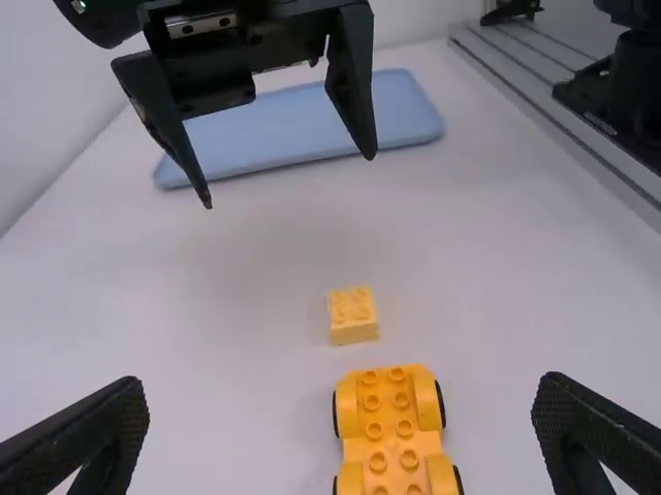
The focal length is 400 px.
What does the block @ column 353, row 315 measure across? 3.4 cm
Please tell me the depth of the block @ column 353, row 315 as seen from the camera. 28.3 cm
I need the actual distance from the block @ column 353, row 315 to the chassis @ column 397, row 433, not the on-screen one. 9.1 cm
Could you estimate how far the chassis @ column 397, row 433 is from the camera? 21.1 cm
